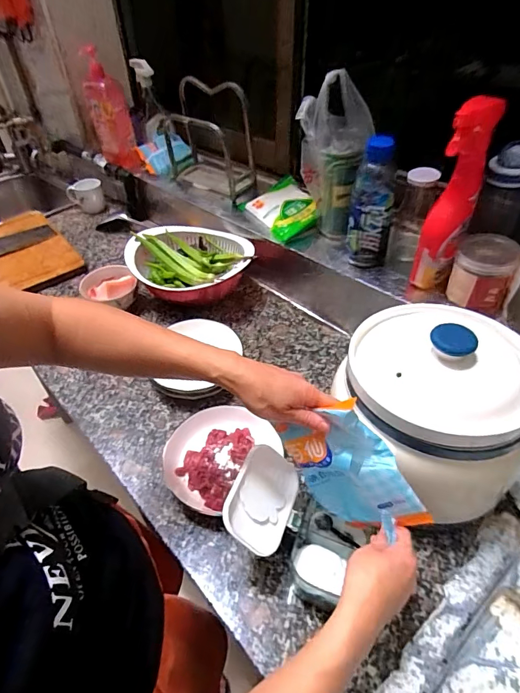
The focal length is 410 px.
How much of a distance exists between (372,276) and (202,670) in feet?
2.05

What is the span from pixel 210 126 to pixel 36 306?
0.61m

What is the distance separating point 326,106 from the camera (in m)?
0.69

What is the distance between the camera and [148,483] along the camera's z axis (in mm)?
592

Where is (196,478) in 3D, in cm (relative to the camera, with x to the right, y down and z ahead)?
(-9.1, 18.6, 57.6)

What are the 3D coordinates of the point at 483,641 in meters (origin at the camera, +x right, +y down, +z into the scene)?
(0.247, 0.330, 0.478)

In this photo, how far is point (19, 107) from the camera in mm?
1372

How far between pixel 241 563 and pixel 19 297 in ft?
1.33

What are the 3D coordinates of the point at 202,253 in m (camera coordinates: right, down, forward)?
(-0.124, -0.195, 0.849)

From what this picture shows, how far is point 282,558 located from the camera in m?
0.52

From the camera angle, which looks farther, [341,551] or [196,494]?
[196,494]

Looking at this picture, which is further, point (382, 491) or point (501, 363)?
point (501, 363)

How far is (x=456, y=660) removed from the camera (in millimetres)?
464

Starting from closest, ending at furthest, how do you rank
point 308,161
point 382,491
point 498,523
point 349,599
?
point 349,599 < point 382,491 < point 498,523 < point 308,161

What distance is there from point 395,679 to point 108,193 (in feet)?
4.47

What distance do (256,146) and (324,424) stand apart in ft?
2.58

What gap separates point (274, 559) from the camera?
52.1cm

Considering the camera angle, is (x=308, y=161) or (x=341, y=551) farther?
(x=308, y=161)

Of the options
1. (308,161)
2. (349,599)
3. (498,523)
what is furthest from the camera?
(308,161)

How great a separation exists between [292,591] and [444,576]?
0.603 ft

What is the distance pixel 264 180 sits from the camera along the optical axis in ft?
3.27

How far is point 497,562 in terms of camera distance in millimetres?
521

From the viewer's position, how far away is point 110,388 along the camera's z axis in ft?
2.37
